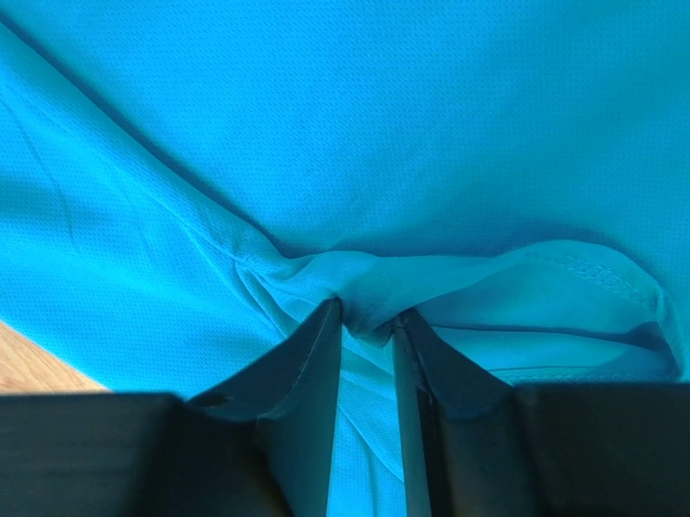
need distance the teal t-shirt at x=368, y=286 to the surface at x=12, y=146 0.129 m or so.
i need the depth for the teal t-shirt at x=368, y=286 Somewhere near 0.155 m.
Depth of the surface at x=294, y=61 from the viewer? Looks like 0.139 m.
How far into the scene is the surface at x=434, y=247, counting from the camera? That's 0.158 m.
